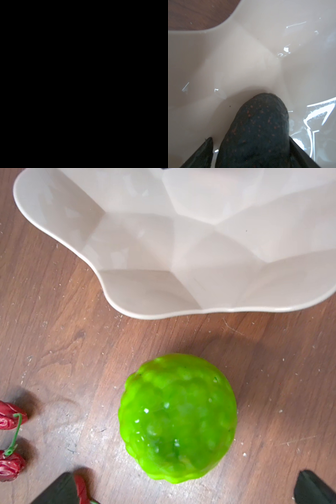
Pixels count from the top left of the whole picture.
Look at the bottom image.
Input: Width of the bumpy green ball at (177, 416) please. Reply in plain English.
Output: Width-wise, the bumpy green ball at (177, 416) comes in at 70 millimeters.
